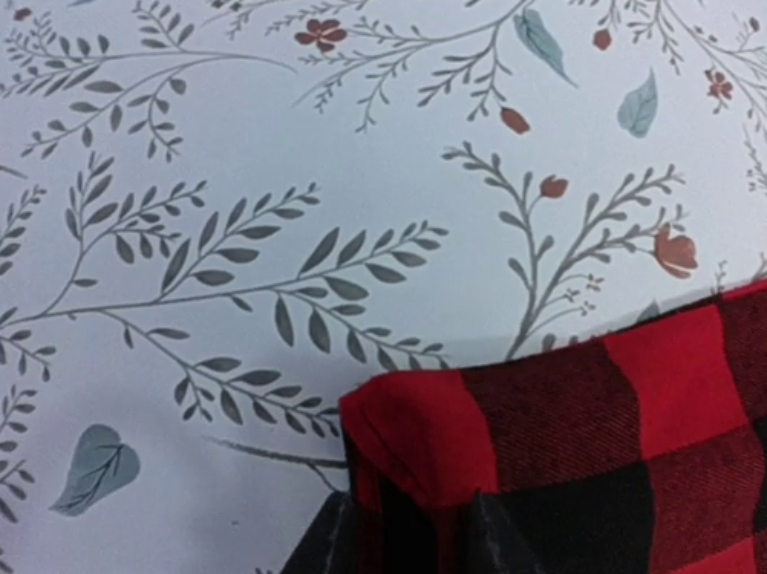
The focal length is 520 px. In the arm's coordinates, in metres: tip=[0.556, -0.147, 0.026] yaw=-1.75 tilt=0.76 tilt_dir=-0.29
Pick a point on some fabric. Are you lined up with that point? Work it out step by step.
Fabric: pixel (697, 463)
Going straight down, the gripper lands at: (408, 501)
Gap right in the picture: about 0.074 m
Gap up in the picture: about 0.002 m
Picture right, in the arm's axes = (cos(yaw), sin(yaw)) = (cos(-1.75), sin(-1.75)) = (-0.178, -0.984)
Picture up, in the arm's axes = (-sin(yaw), cos(yaw)) = (0.984, -0.178)
Move = gap right * picture right + gap up * picture up = 0.074 * (-0.178, -0.984) + 0.002 * (0.984, -0.178) = (-0.011, -0.073) m
Goal = tip + move = (0.556, -0.147) + (-0.011, -0.073) = (0.545, -0.220) m
Length of the move = sqrt((-0.011)^2 + (-0.073)^2) = 0.074 m
Lined up (within 0.02 m)? 0.074 >= 0.02, so no
